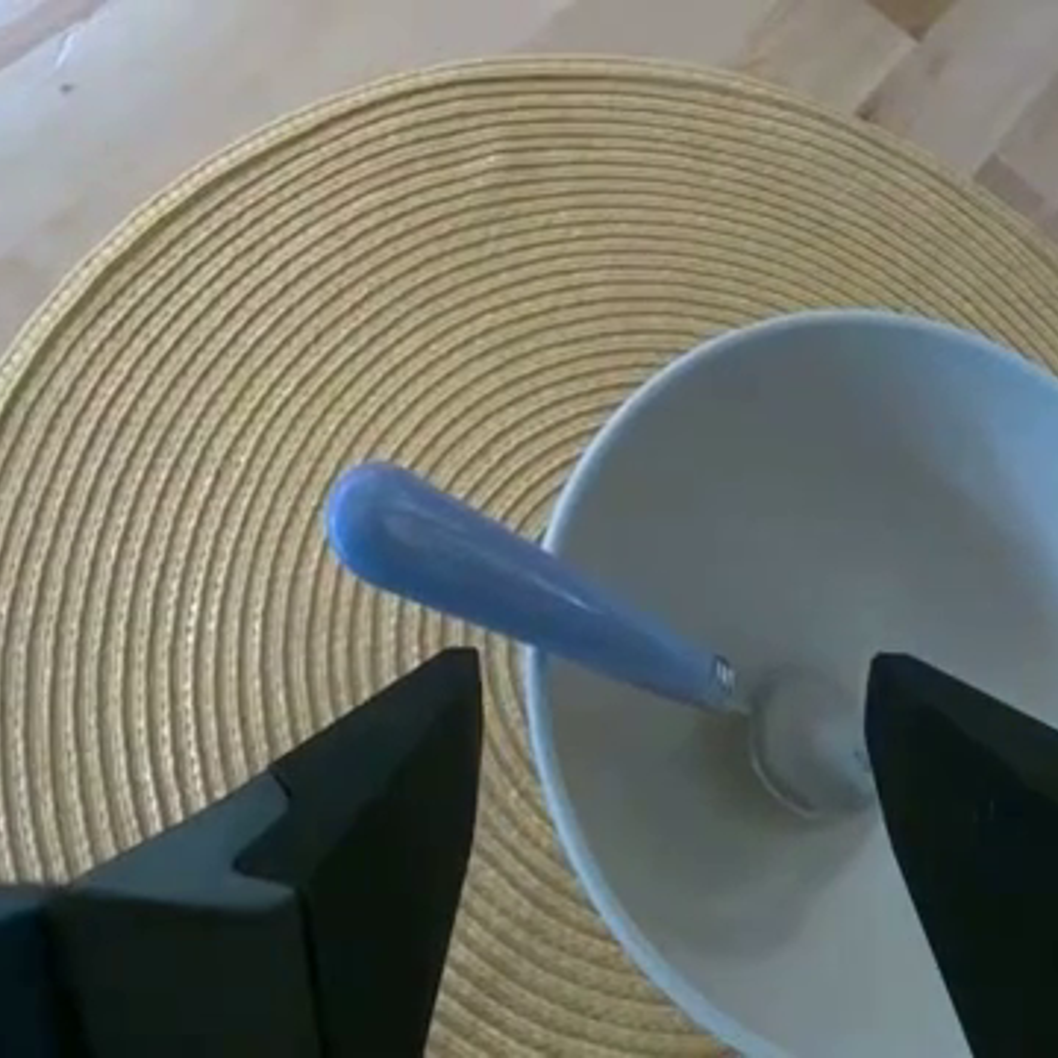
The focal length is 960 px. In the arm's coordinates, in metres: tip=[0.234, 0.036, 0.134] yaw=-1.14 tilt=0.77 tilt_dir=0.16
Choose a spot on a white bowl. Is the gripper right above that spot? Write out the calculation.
White bowl: at (985, 504)
Going straight down, the gripper lands at: (564, 788)
Offset right in the image ≈ 0.120 m
Offset up in the image ≈ 0.080 m
Image right, in the arm's axes = (cos(yaw), sin(yaw)) = (cos(-1.14), sin(-1.14)) = (0.418, -0.909)
Image up, in the arm's axes = (-sin(yaw), cos(yaw)) = (0.909, 0.418)
Move = offset right * image right + offset up * image up = 0.120 * (0.418, -0.909) + 0.080 * (0.909, 0.418) = (0.123, -0.076) m
Goal = tip + move = (0.234, 0.036) + (0.123, -0.076) = (0.357, -0.040) m
Length of the move = sqrt(0.123^2 + (-0.076)^2) = 0.145 m
Lined up (within 0.02 m)? 0.145 >= 0.02, so no
